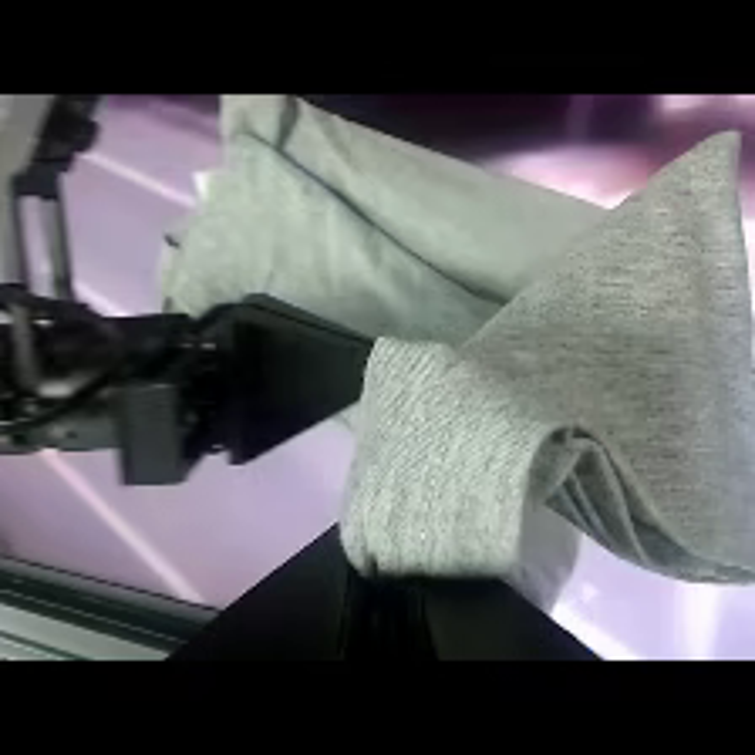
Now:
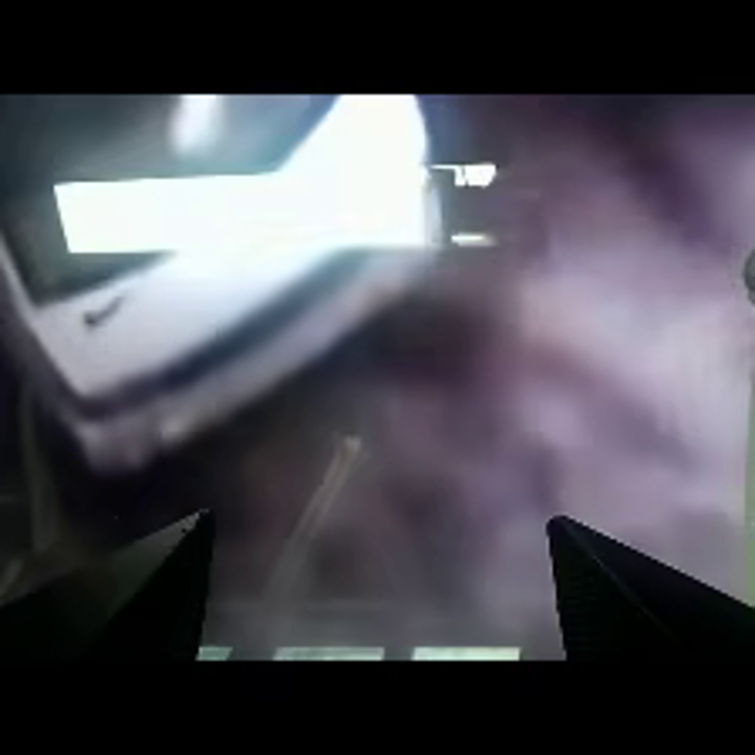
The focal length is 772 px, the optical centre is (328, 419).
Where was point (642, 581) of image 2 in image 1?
on the gripper
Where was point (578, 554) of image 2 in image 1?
on the gripper
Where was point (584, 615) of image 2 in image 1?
on the gripper
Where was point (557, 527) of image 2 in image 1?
on the gripper
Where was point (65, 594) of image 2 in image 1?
on the gripper
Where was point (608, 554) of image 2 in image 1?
on the gripper
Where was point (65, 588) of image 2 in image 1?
on the gripper
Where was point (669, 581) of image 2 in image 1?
on the gripper
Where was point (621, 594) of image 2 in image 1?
on the gripper
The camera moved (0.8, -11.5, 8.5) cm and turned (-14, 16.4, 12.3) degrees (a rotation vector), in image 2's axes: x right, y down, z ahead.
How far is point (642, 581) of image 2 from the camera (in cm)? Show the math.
Same point in image 1: it moves with the camera, so can't triangulate
Estimated depth: about 12.6 cm
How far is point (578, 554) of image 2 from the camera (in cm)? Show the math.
Same point in image 1: it moves with the camera, so can't triangulate
Estimated depth: about 14.6 cm
